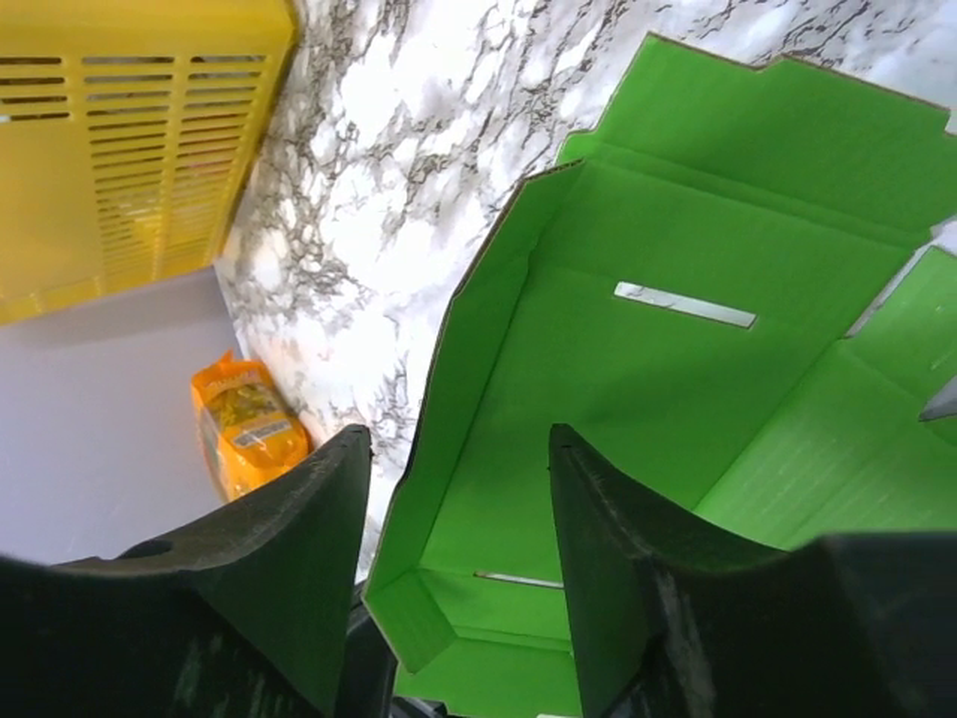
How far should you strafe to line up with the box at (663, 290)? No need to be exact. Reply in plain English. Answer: 5 cm to the right to line up with the box at (663, 290).
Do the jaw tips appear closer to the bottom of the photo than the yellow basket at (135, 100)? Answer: Yes.
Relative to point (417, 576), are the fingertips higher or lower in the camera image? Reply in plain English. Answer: In the camera image, the fingertips appear higher than point (417, 576).
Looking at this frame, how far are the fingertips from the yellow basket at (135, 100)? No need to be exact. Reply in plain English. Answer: My estimate: 29 cm.
